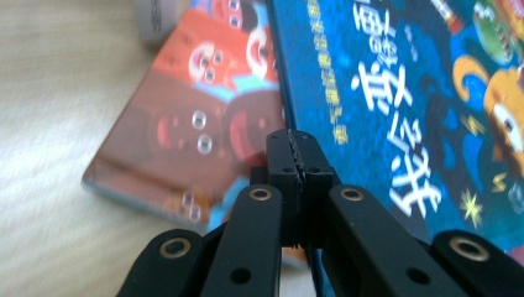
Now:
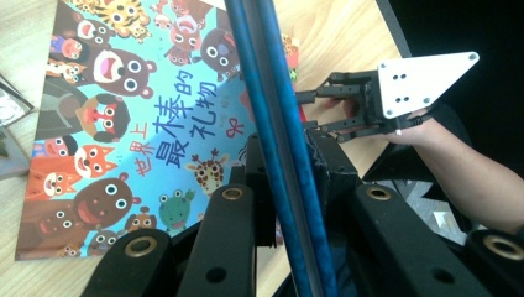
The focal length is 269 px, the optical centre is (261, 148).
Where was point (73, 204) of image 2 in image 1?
[225, 112]
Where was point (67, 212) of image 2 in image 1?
[211, 121]
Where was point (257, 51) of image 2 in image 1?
moved
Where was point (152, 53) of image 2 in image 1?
out of view
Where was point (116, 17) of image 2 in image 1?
out of view
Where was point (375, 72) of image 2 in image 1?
out of view
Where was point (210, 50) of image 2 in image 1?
out of view
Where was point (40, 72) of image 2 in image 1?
out of view
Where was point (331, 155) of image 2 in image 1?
on the gripper
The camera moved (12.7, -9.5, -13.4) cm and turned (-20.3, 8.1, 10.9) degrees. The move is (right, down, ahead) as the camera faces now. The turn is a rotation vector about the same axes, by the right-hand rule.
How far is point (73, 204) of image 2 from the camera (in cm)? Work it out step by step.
Same point in image 1: (225, 112)
Lens distortion: small
With the camera's turn undone = (225, 112) rotated by (20.3, -8.1, -10.9) degrees = (161, 16)
Shift in y = 16 − 204 = -188 px
Pixels from centre = 16 − 148 = -132 px
Depth = (focal length × move down − pixels from centre × move ahead) / shift = (269 × (-9.5) − (-132) × (-13.4)) / (-188) = (-2555.5 − 1768.8) / (-188) = -4324.3 / (-188) = 23.0 cm
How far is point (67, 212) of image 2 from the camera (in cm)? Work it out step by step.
Same point in image 1: (211, 121)
Lens distortion: small
With the camera's turn undone = (211, 121) rotated by (20.3, -8.1, -10.9) degrees = (148, 30)
Shift in y = 30 − 212 = -182 px
Pixels from centre = 30 − 148 = -118 px
Depth = (focal length × move down − pixels from centre × move ahead) / shift = (269 × (-9.5) − (-118) × (-13.4)) / (-182) = (-2555.5 − 1581.2) / (-182) = -4136.7 / (-182) = 22.7 cm
